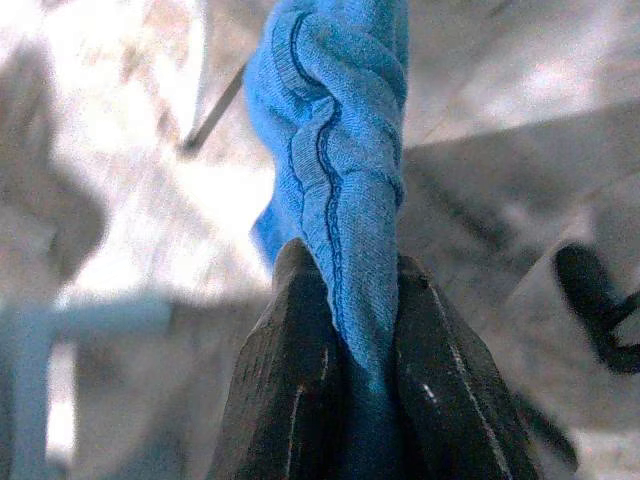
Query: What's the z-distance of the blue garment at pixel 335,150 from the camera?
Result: Approx. 3.4 inches.
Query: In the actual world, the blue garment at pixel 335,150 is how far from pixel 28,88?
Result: Approx. 43.6 inches.
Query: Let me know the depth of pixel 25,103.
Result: Approx. 35.6 inches.
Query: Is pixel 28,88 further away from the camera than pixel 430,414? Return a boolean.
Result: True
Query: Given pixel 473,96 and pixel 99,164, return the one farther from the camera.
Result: Pixel 99,164.
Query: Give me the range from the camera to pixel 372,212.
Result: Approx. 2.9 inches.
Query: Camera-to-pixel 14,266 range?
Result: Approx. 33.3 inches.
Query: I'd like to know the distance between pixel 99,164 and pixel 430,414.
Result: Approx. 36.5 inches.
